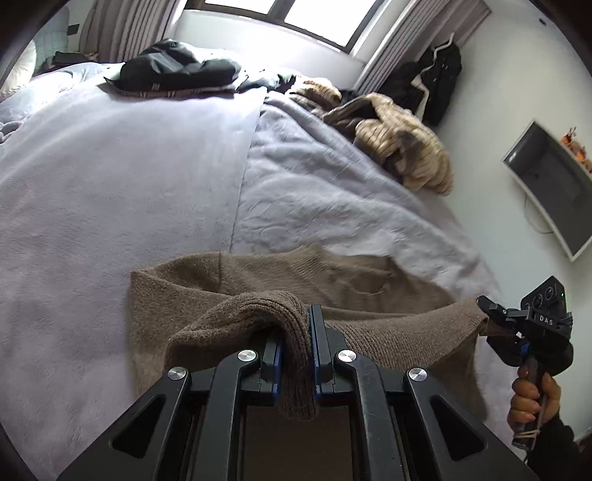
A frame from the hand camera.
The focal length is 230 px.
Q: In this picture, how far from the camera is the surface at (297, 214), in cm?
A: approximately 29.2 cm
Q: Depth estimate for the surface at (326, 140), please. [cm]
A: approximately 49.3 cm
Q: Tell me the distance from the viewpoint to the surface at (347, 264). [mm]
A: approximately 266 mm
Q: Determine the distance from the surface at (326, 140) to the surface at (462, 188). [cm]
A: approximately 127.4 cm
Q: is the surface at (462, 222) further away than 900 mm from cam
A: yes
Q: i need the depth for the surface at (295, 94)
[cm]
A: approximately 66.5 cm
